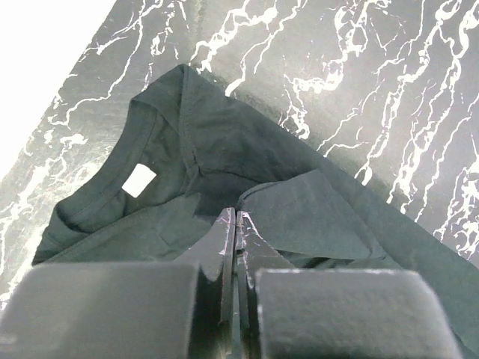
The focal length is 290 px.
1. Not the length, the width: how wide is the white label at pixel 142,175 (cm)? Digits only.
1.9
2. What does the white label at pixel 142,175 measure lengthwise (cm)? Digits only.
3.3
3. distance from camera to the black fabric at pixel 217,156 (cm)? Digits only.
32.0
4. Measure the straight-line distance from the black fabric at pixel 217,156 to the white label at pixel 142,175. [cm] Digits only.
8.2
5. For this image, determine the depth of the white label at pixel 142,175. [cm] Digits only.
30.6
